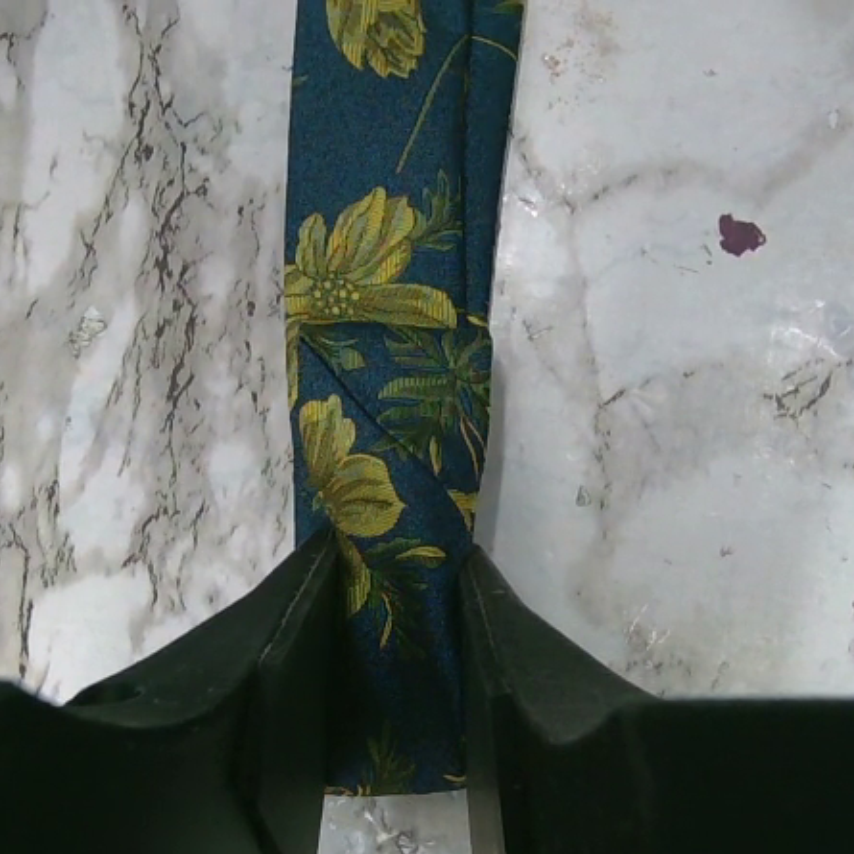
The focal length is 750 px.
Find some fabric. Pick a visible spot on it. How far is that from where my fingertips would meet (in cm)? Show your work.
Where the fingertips would meet: pixel (398, 564), depth ≈ 14.9 cm
Fabric: pixel (402, 81), depth ≈ 14.8 cm
Ahead = object depth − fingertip depth = 14.8 − 14.9 = -0.1 cm
Right of the fingertips ≈ 0.1 cm
Down from the fingertips ≈ -9.5 cm
Distance = √(ahead² + right² + down²) = √((-0.1)² + 0.1² + (-9.5)²) = 9.5 cm
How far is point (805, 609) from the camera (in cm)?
14.4
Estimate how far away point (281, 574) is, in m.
0.121
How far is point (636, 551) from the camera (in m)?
0.149
